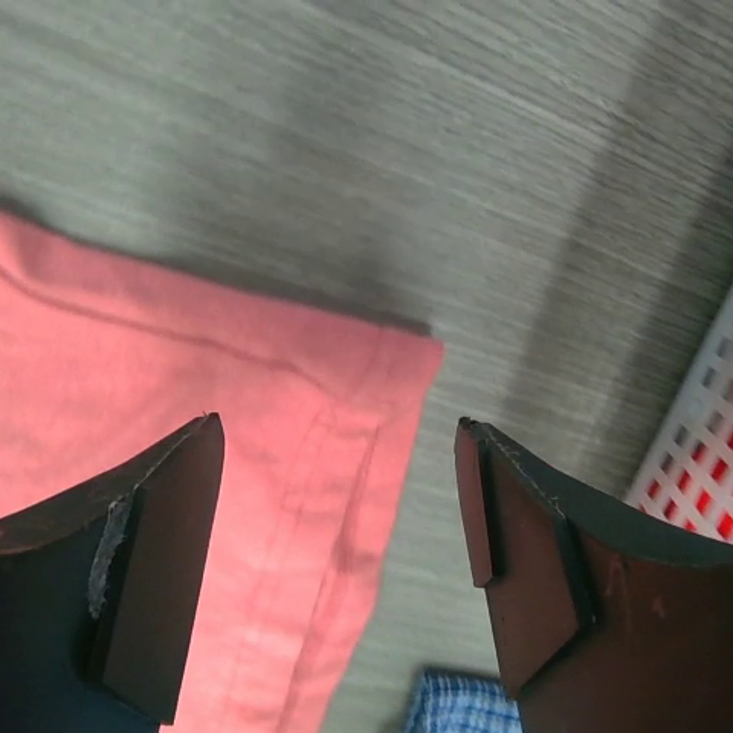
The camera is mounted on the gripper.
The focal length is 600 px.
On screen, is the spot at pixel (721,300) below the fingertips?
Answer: No.
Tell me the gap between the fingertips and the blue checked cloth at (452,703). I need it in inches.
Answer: About 5.9 inches straight-line.
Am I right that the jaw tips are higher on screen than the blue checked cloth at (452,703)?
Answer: Yes.
